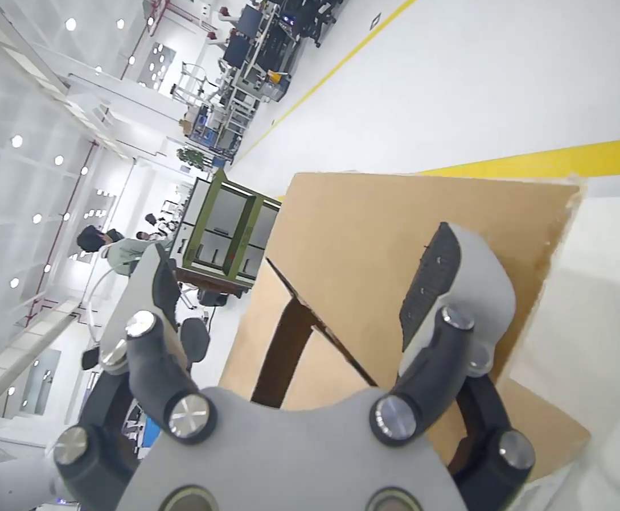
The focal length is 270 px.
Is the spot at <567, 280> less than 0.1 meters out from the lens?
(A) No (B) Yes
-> (A) No
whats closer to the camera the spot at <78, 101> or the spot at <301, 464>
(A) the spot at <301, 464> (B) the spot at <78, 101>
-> (A) the spot at <301, 464>
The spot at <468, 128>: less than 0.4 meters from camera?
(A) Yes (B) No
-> (B) No
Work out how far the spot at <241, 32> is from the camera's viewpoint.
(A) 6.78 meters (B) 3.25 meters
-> (B) 3.25 meters
